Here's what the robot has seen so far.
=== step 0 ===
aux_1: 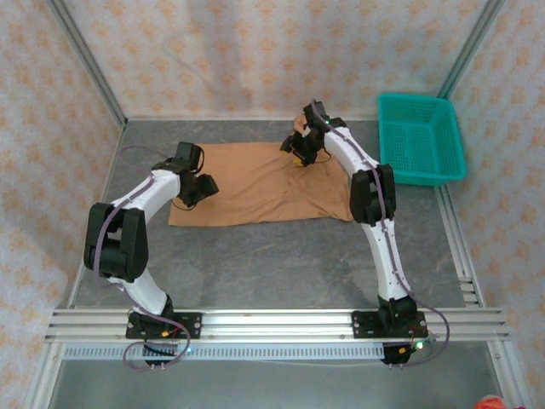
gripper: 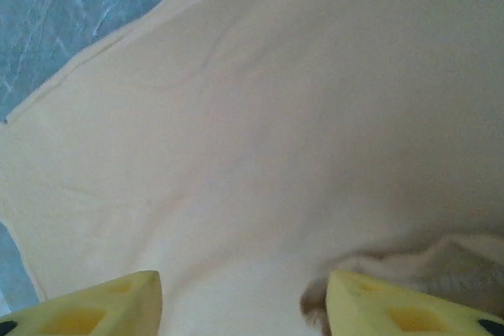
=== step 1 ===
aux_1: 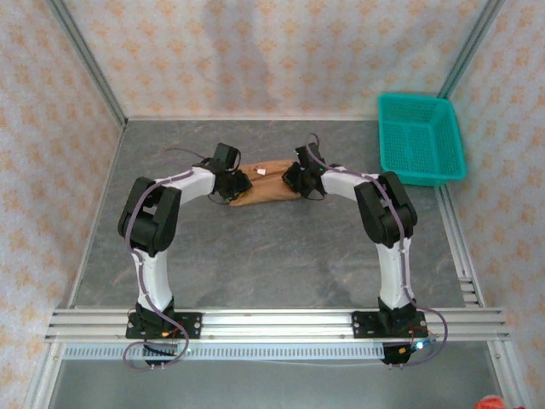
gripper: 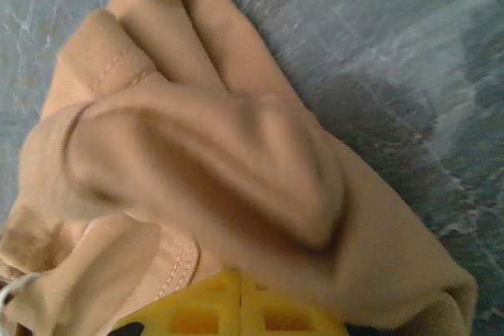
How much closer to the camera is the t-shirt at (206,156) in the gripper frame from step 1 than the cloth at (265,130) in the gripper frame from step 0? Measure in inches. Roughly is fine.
2
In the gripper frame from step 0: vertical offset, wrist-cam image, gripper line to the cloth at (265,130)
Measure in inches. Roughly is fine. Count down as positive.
-1
